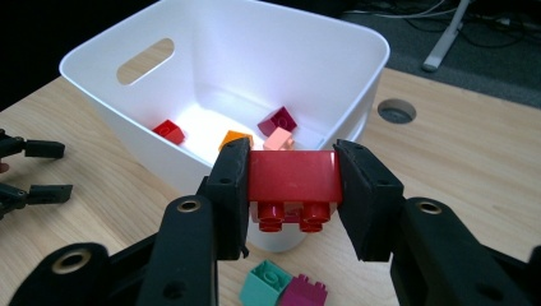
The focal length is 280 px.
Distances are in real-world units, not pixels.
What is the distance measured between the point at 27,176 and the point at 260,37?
1.172 ft

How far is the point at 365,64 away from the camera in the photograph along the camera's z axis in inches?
9.86

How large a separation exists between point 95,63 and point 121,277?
11.22 inches

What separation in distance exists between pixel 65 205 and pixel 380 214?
0.379 m

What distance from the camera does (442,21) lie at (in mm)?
1667

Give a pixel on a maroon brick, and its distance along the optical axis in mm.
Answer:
[276,119], 346 mm

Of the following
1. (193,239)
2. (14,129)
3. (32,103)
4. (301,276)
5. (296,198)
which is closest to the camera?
(193,239)

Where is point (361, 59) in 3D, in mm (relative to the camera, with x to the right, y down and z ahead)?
(84, -86, 251)

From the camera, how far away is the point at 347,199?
3.63 inches

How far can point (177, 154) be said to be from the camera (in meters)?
0.183

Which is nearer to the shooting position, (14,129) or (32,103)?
(14,129)

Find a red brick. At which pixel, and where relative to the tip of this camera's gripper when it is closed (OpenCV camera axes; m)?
(294,176), offset (0.000, 0.000, -0.014)

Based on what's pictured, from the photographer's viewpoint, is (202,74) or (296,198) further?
(202,74)

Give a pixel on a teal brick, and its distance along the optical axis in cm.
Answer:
(267,283), 23.5 cm

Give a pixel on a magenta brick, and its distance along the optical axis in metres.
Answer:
(304,293), 0.224 metres

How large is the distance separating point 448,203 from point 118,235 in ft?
1.165

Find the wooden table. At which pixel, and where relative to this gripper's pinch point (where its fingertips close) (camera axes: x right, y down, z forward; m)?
(471, 153), offset (0.228, -0.008, 0.210)

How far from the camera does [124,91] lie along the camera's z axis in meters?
0.318

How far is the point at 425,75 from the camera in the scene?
4.555 ft

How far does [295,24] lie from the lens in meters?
0.275

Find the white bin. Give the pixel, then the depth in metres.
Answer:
[332,58], 0.273 metres

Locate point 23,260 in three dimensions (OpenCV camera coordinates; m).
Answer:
(-0.262, 0.114, 0.294)

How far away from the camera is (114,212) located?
32.0 centimetres
